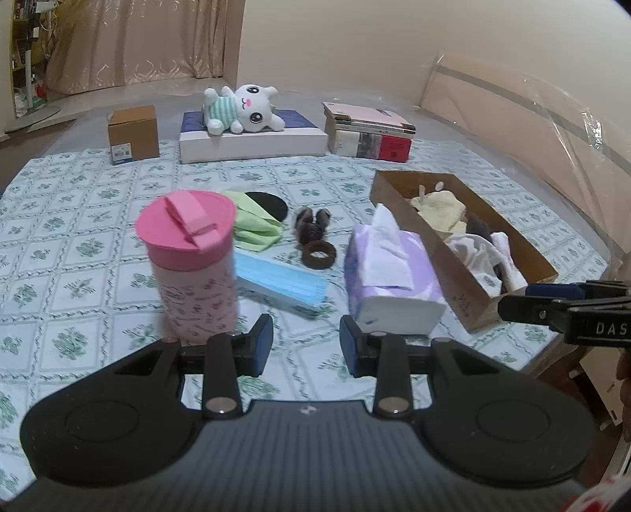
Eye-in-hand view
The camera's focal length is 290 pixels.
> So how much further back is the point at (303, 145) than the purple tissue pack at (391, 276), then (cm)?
38.0 centimetres.
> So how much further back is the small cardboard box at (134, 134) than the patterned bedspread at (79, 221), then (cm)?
15.8 centimetres.
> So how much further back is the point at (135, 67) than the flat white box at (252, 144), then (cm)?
87.8 centimetres.
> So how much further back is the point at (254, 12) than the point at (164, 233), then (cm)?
85.5 centimetres.
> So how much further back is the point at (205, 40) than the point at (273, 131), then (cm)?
91.3 centimetres.
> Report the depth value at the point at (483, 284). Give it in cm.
36.4 centimetres.
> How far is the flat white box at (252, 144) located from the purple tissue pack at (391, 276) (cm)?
48.1 centimetres.
